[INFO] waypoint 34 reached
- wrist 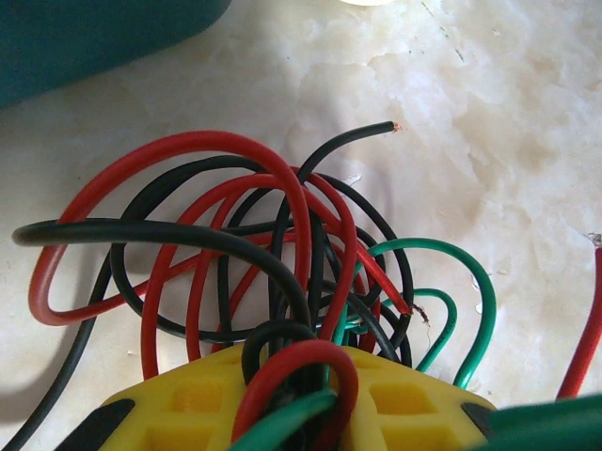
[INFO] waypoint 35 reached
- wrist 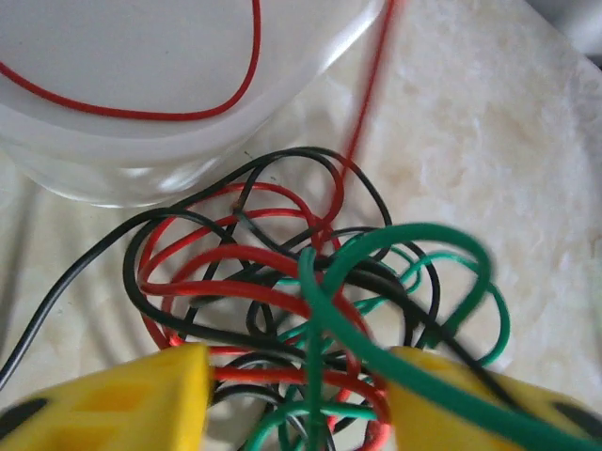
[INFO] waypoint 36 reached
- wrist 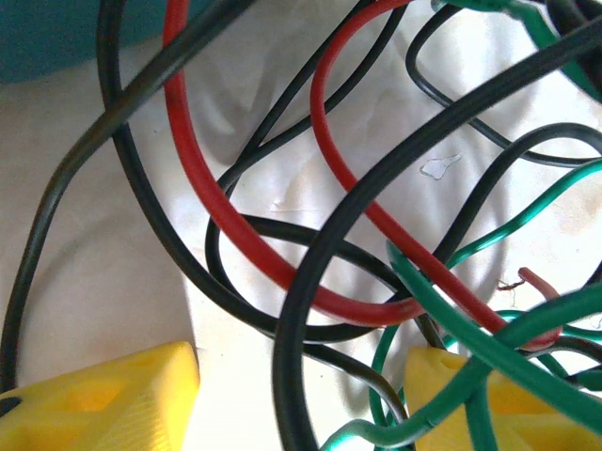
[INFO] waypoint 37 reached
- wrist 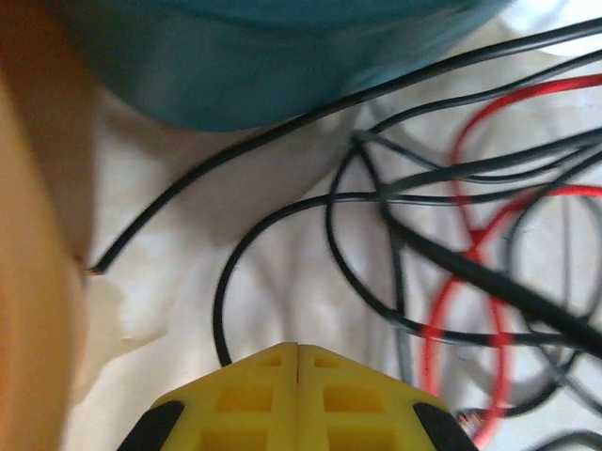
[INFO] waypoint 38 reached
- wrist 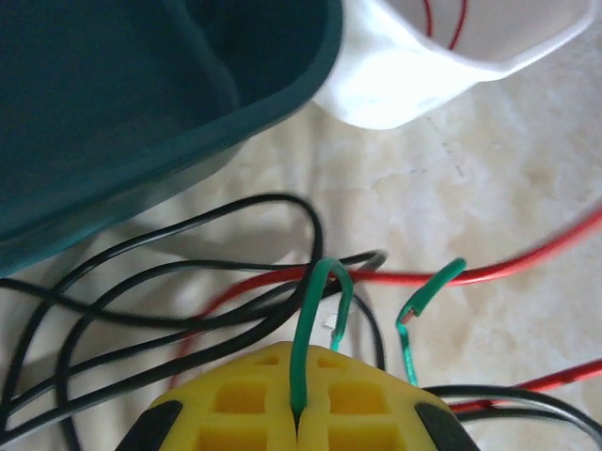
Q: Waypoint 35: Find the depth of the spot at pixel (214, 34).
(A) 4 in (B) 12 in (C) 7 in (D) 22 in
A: C
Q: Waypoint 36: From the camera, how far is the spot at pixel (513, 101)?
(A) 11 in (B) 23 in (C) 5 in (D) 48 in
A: C
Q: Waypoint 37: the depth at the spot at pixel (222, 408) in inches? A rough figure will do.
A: 3 in
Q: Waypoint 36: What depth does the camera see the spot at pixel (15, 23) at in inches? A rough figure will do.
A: 3 in
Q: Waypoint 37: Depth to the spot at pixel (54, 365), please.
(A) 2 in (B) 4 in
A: B
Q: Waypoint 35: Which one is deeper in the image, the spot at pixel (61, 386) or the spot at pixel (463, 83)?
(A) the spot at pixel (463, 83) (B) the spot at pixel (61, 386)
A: A
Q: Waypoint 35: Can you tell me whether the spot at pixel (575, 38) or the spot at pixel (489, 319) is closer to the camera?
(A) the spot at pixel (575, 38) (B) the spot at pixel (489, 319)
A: B
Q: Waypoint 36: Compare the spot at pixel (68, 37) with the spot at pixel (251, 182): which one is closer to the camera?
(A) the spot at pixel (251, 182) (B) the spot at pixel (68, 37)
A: B
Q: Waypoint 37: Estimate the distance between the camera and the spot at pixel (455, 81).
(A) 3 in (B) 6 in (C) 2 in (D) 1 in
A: B
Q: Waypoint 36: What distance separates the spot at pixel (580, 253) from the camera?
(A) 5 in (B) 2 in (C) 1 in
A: A
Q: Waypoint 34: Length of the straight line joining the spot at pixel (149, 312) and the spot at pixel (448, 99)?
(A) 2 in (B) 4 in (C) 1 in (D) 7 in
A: D
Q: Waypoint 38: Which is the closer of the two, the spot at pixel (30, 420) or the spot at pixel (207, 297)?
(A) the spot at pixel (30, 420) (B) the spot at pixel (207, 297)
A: A
